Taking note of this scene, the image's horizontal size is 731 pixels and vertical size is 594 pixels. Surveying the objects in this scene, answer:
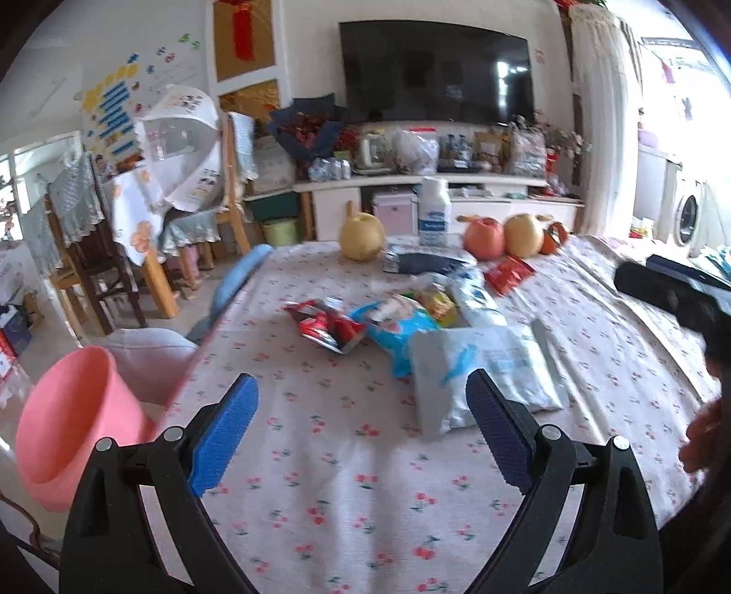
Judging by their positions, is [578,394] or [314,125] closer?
[578,394]

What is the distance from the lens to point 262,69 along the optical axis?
119.1 centimetres

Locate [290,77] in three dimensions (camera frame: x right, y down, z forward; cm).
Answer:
(-42.2, -131.5, 124.2)

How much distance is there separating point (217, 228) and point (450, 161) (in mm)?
1338

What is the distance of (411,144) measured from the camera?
123.6 cm

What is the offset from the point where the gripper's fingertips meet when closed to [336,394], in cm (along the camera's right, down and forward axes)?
(-2.2, 5.0, 10.8)

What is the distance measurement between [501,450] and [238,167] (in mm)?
1475

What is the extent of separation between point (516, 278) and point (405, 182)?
113.6 centimetres

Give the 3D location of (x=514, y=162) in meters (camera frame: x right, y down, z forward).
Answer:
(0.874, -0.776, 1.291)

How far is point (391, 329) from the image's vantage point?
0.259 m

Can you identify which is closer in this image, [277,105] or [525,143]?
[525,143]

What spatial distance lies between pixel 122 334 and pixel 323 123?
4.539 ft

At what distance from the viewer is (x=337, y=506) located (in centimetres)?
15.1

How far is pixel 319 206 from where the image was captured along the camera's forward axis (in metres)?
1.400

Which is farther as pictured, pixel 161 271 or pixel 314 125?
pixel 314 125

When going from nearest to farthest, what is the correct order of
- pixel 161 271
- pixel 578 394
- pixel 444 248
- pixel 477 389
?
pixel 477 389 < pixel 578 394 < pixel 444 248 < pixel 161 271

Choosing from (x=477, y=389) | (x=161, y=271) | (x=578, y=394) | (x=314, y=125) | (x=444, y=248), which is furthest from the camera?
(x=314, y=125)

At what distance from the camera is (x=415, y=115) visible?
1358 millimetres

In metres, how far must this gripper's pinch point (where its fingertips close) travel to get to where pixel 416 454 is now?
0.103

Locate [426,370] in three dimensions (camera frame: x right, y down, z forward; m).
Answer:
(0.052, 0.057, 0.215)

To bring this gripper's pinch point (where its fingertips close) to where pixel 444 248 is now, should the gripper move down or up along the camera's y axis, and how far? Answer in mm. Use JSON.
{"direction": "up", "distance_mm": 115}

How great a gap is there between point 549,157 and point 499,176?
404 millimetres

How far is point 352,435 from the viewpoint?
201 millimetres

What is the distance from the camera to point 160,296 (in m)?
1.138

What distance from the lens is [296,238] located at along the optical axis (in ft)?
5.124

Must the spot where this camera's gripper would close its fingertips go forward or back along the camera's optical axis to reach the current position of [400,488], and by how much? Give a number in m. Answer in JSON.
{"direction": "forward", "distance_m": 0.029}

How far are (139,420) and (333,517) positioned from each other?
23.0cm
